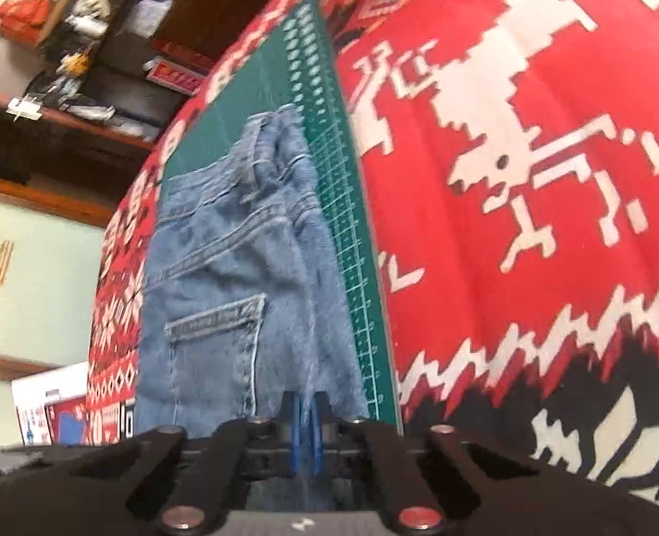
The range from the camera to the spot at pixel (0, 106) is 1.380 m.
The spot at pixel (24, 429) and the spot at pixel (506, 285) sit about 1.475 m from each other.
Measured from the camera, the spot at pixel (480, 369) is 0.126 m away.
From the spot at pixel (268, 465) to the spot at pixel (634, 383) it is 0.103 m.
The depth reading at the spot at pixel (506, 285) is 0.127 m.
